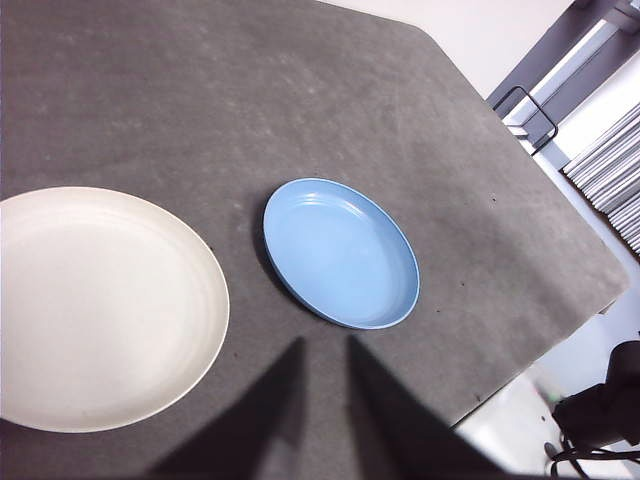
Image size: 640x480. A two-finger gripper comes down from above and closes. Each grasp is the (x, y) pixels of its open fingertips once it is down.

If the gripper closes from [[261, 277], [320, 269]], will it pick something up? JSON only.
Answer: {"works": true}

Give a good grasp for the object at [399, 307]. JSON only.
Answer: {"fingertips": [[256, 276], [317, 258]]}

